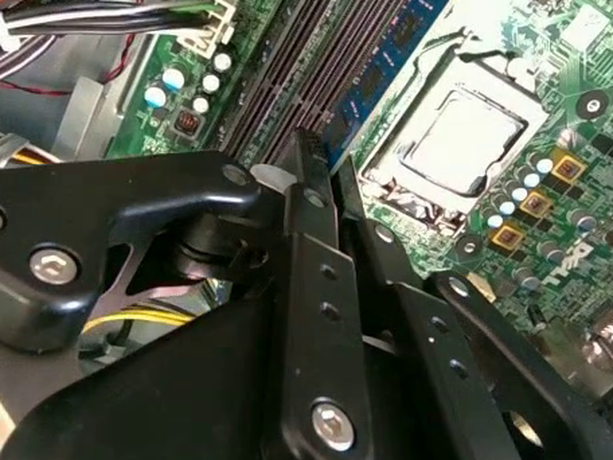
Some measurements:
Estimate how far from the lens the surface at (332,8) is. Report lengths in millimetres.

In this image, the depth of the surface at (332,8) is roughly 178 millimetres.

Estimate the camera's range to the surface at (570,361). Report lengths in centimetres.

In camera coordinates, the surface at (570,361) has a depth of 25.1 centimetres.

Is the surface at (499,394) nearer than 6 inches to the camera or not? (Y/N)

Y.

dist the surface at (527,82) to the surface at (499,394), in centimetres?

In the real scene, the surface at (527,82) and the surface at (499,394) are separated by 13.0 centimetres, point to point.

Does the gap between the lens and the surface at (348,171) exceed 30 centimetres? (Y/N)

N.

